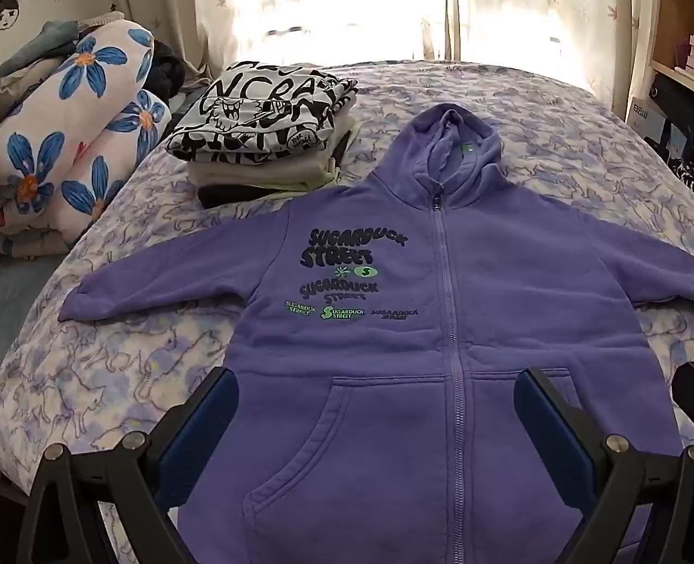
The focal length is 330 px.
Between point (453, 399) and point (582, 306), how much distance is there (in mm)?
208

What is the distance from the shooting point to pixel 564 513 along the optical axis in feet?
0.577

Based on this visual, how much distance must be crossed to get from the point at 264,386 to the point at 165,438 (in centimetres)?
24.9

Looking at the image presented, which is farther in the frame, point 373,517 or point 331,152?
point 331,152

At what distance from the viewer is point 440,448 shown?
24.4 centimetres

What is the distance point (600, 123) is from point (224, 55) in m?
1.455

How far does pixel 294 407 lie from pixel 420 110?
2.388 feet

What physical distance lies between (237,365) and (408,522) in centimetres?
22.2

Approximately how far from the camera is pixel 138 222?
577 millimetres

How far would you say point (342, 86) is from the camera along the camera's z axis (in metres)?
0.549

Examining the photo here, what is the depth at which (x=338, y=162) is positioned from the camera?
0.592 meters

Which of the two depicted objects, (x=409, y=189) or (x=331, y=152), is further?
(x=331, y=152)

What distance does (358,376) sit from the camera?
0.301m

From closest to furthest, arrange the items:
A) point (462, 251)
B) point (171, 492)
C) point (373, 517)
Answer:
1. point (171, 492)
2. point (373, 517)
3. point (462, 251)

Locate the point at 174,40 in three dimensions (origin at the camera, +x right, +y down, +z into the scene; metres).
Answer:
(-0.745, -0.996, 0.978)

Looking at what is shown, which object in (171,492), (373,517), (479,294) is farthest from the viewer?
(479,294)

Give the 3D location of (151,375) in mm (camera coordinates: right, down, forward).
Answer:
(-236, 110, 338)

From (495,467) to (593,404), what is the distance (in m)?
0.123

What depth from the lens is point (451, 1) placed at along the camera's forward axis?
0.896 m

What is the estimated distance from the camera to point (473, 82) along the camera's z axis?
89.1 centimetres

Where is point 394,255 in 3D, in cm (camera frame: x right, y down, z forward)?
(6.2, -3.4, 42.6)

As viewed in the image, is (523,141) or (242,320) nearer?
(242,320)

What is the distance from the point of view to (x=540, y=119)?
0.682 meters
